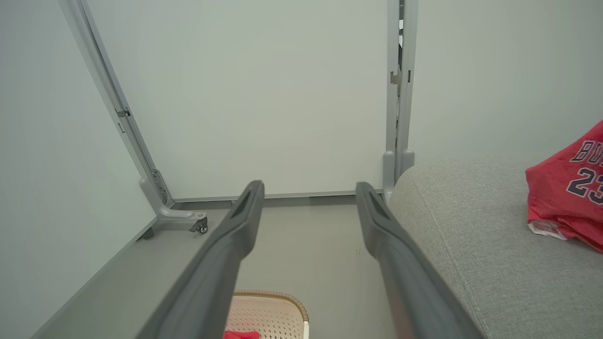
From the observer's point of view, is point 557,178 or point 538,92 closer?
point 557,178

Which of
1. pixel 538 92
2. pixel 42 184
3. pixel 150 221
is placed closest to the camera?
pixel 42 184

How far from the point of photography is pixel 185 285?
0.06 metres

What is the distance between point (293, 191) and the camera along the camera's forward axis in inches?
37.17

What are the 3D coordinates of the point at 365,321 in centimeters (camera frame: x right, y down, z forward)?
(15.4, 36.1, 54.1)

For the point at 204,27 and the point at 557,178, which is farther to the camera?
the point at 204,27

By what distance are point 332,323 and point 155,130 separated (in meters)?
0.91

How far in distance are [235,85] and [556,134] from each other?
1.05 meters

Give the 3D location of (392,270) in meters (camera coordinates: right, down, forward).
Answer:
(0.028, 0.031, 0.071)

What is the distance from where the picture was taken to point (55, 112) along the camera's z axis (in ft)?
1.98

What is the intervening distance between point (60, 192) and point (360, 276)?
2.833 ft

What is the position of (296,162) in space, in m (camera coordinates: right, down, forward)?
(-0.014, -0.027, 0.883)

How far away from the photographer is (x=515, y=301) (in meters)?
0.21

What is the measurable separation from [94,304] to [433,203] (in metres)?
1.00

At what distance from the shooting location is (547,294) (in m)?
0.21

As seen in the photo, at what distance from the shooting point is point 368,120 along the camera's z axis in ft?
2.56

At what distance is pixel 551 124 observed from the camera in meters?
0.68

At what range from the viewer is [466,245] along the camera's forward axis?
0.949 ft

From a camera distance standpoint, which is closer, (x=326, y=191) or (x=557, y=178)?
(x=557, y=178)

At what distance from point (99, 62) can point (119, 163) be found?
1.144 feet

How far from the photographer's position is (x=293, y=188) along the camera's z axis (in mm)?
938

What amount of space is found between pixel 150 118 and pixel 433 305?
1.05 meters

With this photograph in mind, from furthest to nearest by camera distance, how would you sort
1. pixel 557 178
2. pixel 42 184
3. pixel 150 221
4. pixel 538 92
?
pixel 150 221 → pixel 538 92 → pixel 42 184 → pixel 557 178
